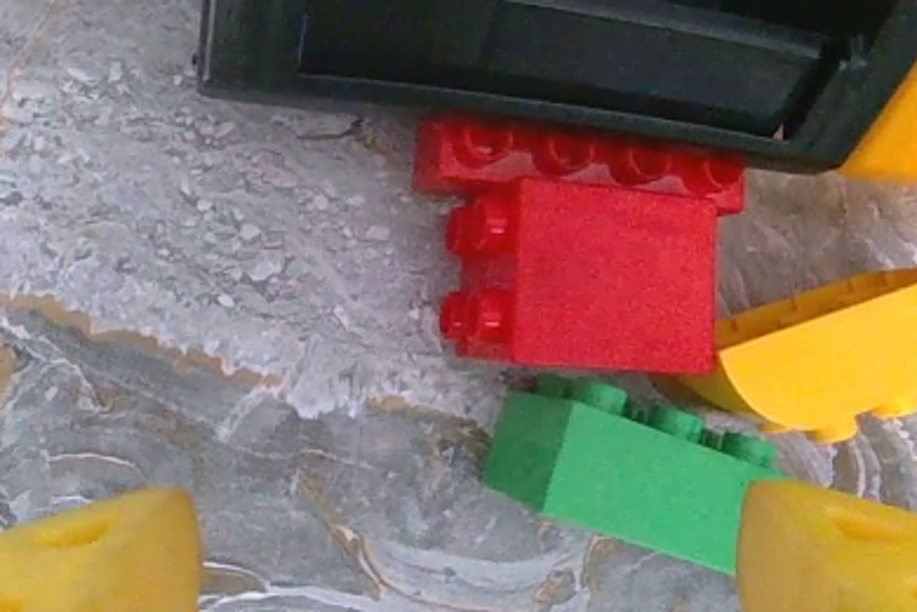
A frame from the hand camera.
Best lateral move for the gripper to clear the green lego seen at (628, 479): left.
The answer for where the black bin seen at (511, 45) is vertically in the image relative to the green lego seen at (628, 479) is up.
